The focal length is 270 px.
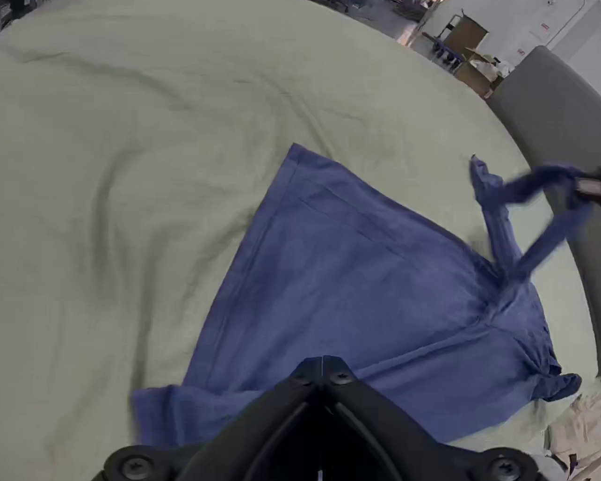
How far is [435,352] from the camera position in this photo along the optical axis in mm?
244

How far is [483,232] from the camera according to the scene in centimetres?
40.1

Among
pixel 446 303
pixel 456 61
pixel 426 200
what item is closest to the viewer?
pixel 446 303

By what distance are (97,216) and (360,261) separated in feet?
0.842

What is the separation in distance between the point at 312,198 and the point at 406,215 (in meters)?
0.136

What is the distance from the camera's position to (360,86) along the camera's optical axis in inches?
18.96

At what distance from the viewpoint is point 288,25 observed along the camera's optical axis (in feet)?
1.789

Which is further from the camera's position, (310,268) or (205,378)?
(310,268)

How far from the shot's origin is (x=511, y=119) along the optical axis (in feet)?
3.128

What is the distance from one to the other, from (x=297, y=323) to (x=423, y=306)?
150 mm

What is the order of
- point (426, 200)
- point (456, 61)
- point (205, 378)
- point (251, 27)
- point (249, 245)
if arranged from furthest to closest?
point (456, 61) > point (251, 27) > point (426, 200) > point (249, 245) > point (205, 378)

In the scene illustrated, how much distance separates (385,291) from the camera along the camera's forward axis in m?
0.261

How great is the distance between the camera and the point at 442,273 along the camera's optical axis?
12.04 inches

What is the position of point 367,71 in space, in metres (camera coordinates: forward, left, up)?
(0.548, -0.157, 0.409)

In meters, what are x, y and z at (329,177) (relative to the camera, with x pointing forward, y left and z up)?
(0.308, -0.033, 0.074)

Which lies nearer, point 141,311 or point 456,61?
point 141,311

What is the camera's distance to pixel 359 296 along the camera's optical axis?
248 millimetres

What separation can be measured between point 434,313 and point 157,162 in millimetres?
339

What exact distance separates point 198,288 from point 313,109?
309 mm

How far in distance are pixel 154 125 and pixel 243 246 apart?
18.0 centimetres

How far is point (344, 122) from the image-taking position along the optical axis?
38.6cm

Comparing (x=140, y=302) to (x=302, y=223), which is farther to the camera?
(x=302, y=223)

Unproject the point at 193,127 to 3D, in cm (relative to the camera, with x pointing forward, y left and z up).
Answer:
(27.5, 12.5, 13.0)
